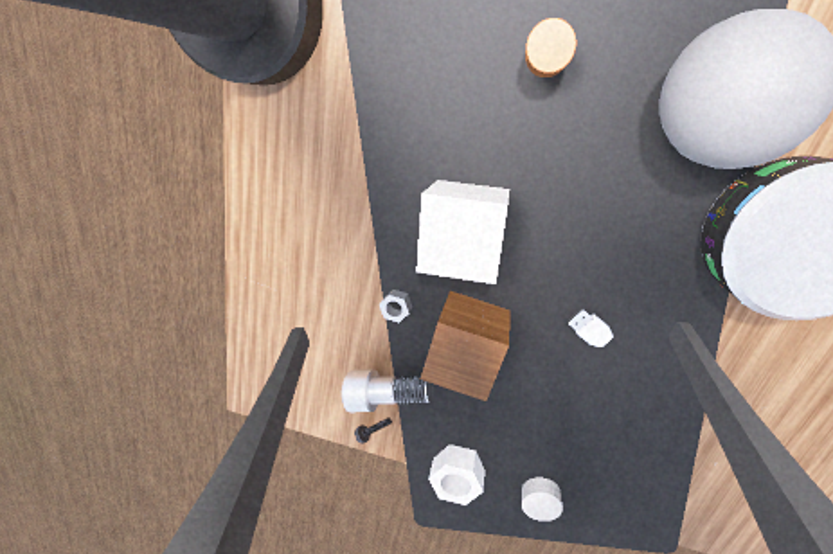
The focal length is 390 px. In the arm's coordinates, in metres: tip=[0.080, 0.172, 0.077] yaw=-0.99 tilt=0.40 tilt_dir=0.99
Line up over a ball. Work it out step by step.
Ball: pixel (751, 89)
Spot straight below the gripper: (504, 226)
Error right in the image ~ 0.094 m
Error up in the image ~ 0.064 m
Image right, in the arm's axes = (cos(yaw), sin(yaw)) = (cos(-0.99), sin(-0.99)) = (0.549, -0.836)
Image up, in the arm's axes = (-sin(yaw), cos(yaw)) = (0.836, 0.549)
Move = error right * image right + error up * image up = 0.094 * (0.549, -0.836) + 0.064 * (0.836, 0.549) = (0.105, -0.043) m
New position = tip + move = (0.080, 0.172) + (0.105, -0.043) = (0.185, 0.129) m
Distance to move = sqrt(0.105**2 + (-0.043)**2) = 0.113 m
Lined up already (within 0.02 m)? 0.113 >= 0.02, so no
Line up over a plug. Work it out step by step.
Plug: pixel (591, 328)
Spot straight below the gripper: (504, 226)
Error right in the image ~ 0.059 m
Error up in the image ~ -0.077 m
Image right, in the arm's axes = (cos(yaw), sin(yaw)) = (cos(-0.99), sin(-0.99)) = (0.549, -0.836)
Image up, in the arm's axes = (-sin(yaw), cos(yaw)) = (0.836, 0.549)
Move = error right * image right + error up * image up = 0.059 * (0.549, -0.836) + (-0.077) * (0.836, 0.549) = (-0.032, -0.092) m
New position = tip + move = (0.080, 0.172) + (-0.032, -0.092) = (0.048, 0.080) m
Distance to move = sqrt((-0.032)**2 + (-0.092)**2) = 0.097 m
Lined up already (within 0.02 m)? 0.097 >= 0.02, so no
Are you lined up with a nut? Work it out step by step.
Nut: pixel (396, 312)
Spot straight below the gripper: (504, 226)
Error right in the image ~ -0.075 m
Error up in the image ~ -0.078 m
Image right, in the arm's axes = (cos(yaw), sin(yaw)) = (cos(-0.99), sin(-0.99)) = (0.549, -0.836)
Image up, in the arm's axes = (-sin(yaw), cos(yaw)) = (0.836, 0.549)
Move = error right * image right + error up * image up = -0.075 * (0.549, -0.836) + (-0.078) * (0.836, 0.549) = (-0.106, 0.020) m
New position = tip + move = (0.080, 0.172) + (-0.106, 0.020) = (-0.026, 0.192) m
Distance to move = sqrt((-0.106)**2 + 0.020**2) = 0.108 m
Lined up (within 0.02 m)? 0.108 >= 0.02, so no
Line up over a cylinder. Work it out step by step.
Cylinder: pixel (549, 47)
Spot straight below the gripper: (504, 226)
Error right in the image ~ 0.018 m
Error up in the image ~ 0.085 m
Image right, in the arm's axes = (cos(yaw), sin(yaw)) = (cos(-0.99), sin(-0.99)) = (0.549, -0.836)
Image up, in the arm's axes = (-sin(yaw), cos(yaw)) = (0.836, 0.549)
Move = error right * image right + error up * image up = 0.018 * (0.549, -0.836) + 0.085 * (0.836, 0.549) = (0.081, 0.032) m
New position = tip + move = (0.080, 0.172) + (0.081, 0.032) = (0.161, 0.204) m
Distance to move = sqrt(0.081**2 + 0.032**2) = 0.087 m
Lined up already (within 0.02 m)? 0.087 >= 0.02, so no
